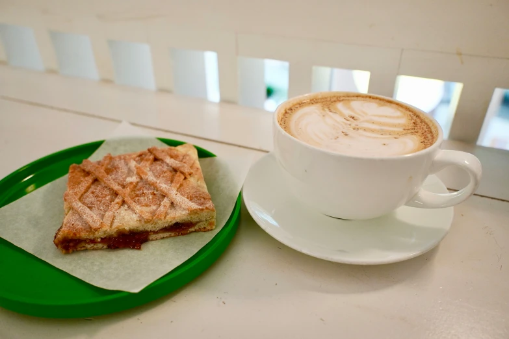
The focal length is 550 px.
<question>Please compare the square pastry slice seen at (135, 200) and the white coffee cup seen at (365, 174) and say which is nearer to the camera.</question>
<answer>Between the square pastry slice seen at (135, 200) and the white coffee cup seen at (365, 174), the one closer to the camera is the white coffee cup.</answer>
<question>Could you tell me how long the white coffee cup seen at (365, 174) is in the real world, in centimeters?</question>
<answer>At full length, the white coffee cup seen at (365, 174) measures close to 12.7 centimeters.</answer>
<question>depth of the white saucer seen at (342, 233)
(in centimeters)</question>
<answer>The distance between the lens and the white saucer seen at (342, 233) is 37.4 centimeters.</answer>
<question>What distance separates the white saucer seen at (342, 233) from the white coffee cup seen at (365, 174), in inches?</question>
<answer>Between the white saucer seen at (342, 233) and the white coffee cup seen at (365, 174), the distance is 2.1 inches.</answer>
